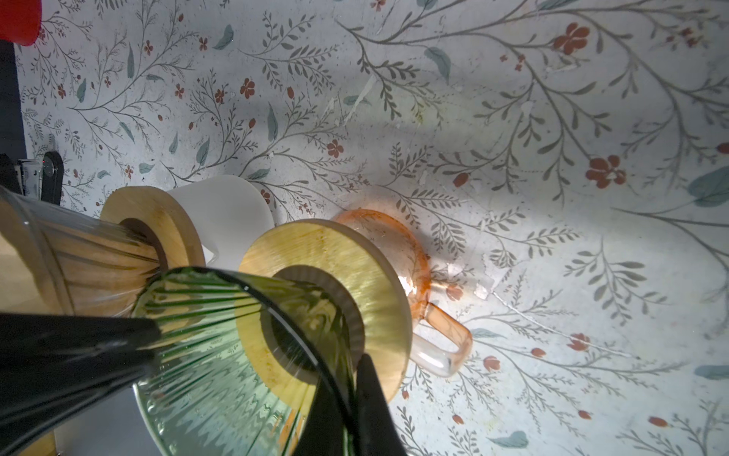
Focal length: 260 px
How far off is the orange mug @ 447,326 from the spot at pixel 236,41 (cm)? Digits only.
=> 29.5
